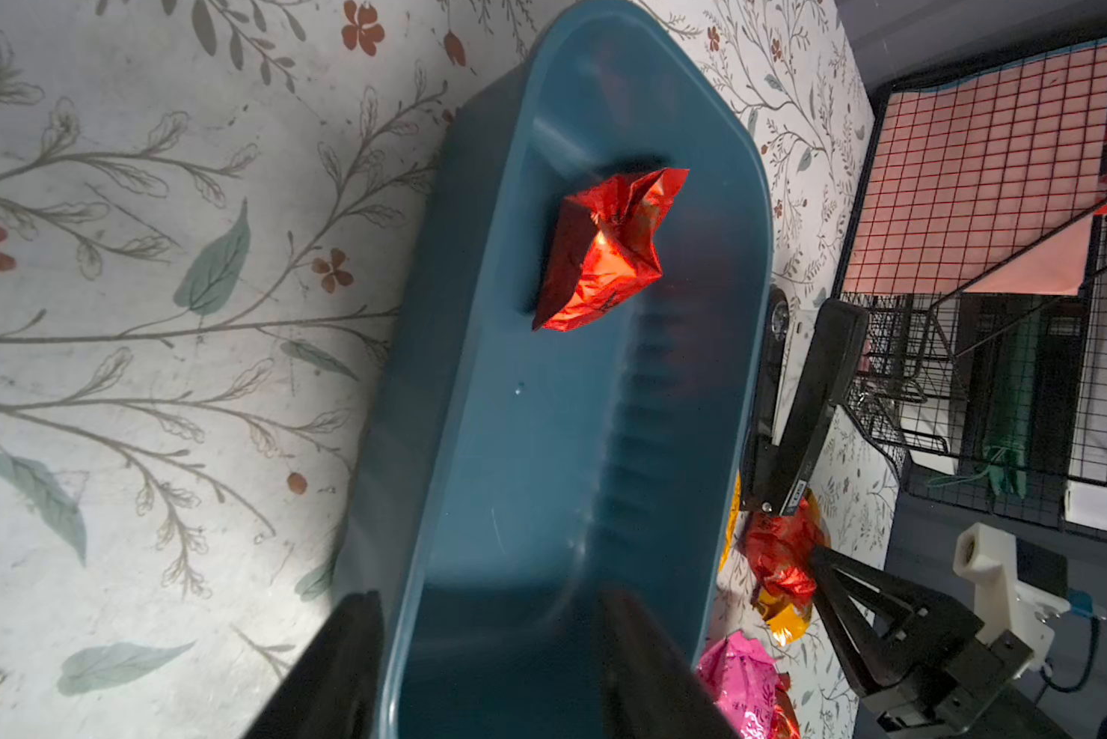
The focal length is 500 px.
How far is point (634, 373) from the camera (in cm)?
26.7
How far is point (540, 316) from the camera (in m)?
0.222
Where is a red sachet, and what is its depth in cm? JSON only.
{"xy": [604, 265], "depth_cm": 20.5}
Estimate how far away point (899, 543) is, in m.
0.678
